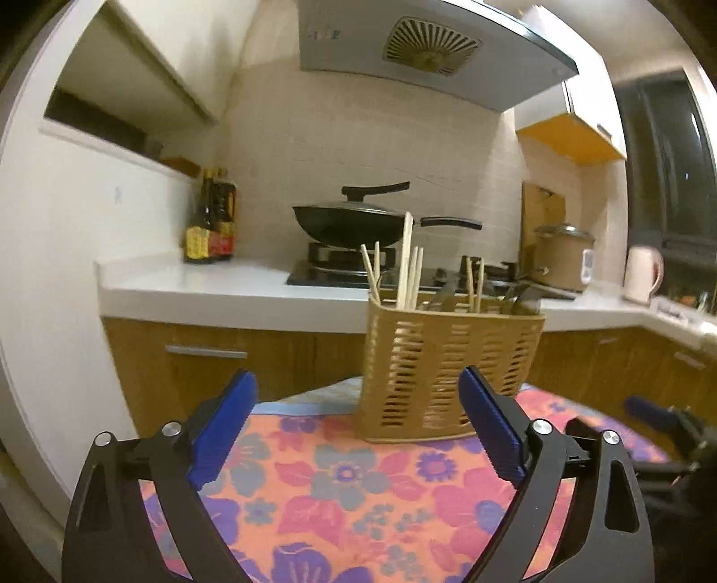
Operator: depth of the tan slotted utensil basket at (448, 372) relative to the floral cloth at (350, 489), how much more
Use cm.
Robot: 4.6
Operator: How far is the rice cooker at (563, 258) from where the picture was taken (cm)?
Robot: 79.0
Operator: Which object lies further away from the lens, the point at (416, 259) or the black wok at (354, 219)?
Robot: black wok at (354, 219)
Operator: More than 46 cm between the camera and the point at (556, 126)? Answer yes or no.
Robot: yes
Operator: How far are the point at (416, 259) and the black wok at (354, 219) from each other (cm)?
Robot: 31.3
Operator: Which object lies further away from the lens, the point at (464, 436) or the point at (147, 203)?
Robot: point at (147, 203)
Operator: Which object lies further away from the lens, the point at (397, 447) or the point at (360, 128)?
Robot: point at (360, 128)
